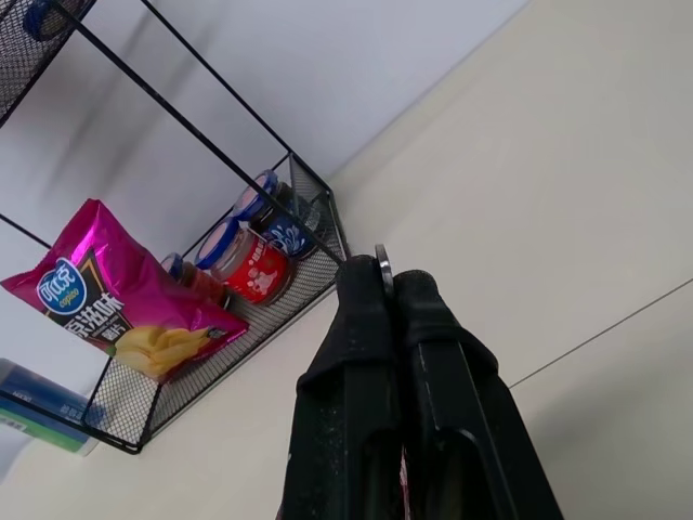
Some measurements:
### distance from the surface at <453, 92> to the surface at <469, 193>?
[1] 0.290 meters [2] 0.191 meters [3] 0.125 meters
[2]

### If I drew a straight line from the surface at <156, 420> to the surface at <605, 308>, how long would it be?
[1] 0.432 meters [2] 0.695 meters [3] 1.796 meters [4] 1.117 meters
[1]

### i need the depth for the surface at <255, 17>
[1] 0.460 meters [2] 0.848 meters
[1]

### Distance, the surface at <459, 359> to the surface at <571, 397>?
[1] 0.207 meters [2] 0.141 meters [3] 0.065 meters [4] 0.095 meters
[2]

### Which of the surface at <156, 420> and the surface at <459, 359> is the camera farther from?
[1] the surface at <459, 359> [2] the surface at <156, 420>
[2]

### Depth of the surface at <571, 397> from the viewer?
[1] 0.175 meters [2] 0.095 meters
[1]

